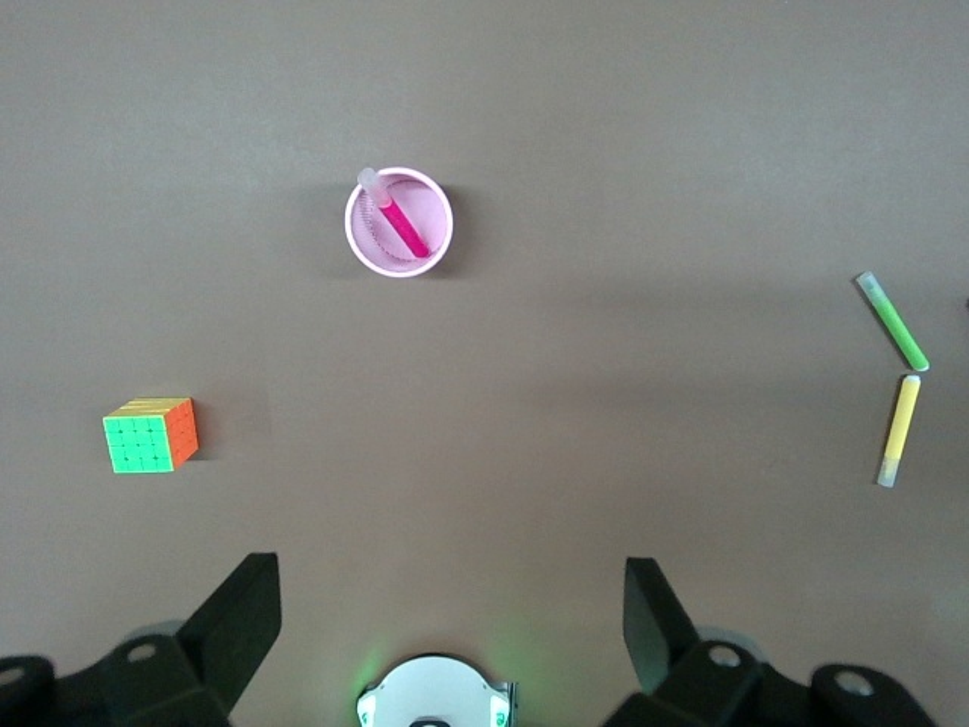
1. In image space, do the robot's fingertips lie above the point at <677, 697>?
Yes.
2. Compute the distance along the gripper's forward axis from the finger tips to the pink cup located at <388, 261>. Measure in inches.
Something like 15.5 inches.
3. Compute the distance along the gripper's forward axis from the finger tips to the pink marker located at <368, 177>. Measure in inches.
Something like 12.5 inches.
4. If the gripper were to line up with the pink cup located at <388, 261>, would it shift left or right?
Left, as far as I can tell.
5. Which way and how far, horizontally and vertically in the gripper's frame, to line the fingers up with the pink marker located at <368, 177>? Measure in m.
It's 0.086 meters left and 0.188 meters up.
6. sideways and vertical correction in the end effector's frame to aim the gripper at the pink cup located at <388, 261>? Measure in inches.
Shift 3.3 inches left and 5.1 inches up.
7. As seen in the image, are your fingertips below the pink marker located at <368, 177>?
Yes.
